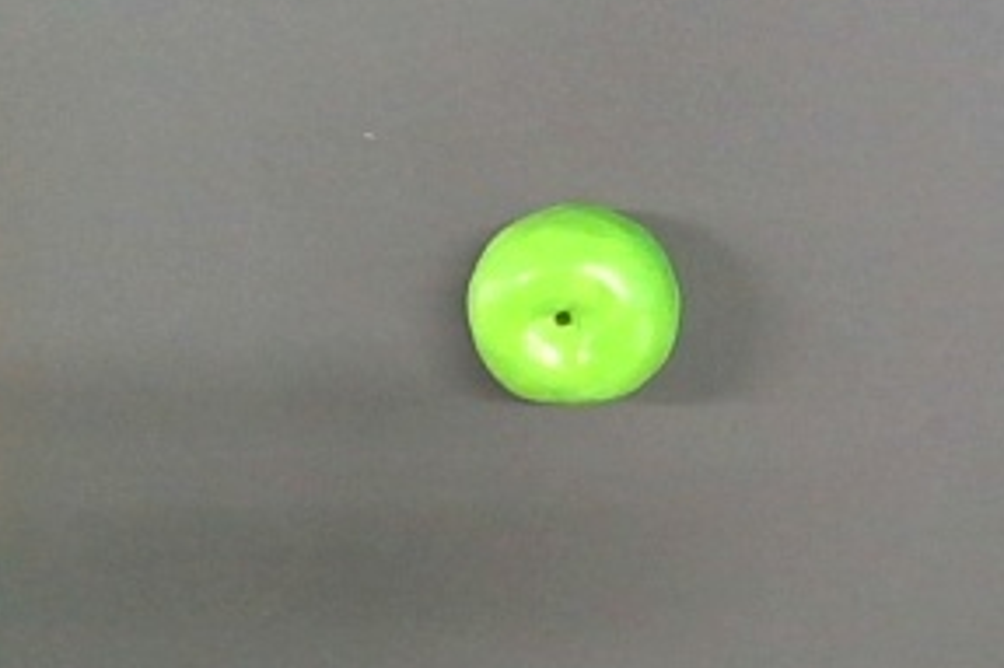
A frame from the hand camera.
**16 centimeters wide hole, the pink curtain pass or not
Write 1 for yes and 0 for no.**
The camera can't see the pink curtain from here.

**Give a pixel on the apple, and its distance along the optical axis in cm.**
<575, 306>, 48.8 centimeters

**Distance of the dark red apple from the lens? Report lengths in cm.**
I don't see any dark red apple in this image.

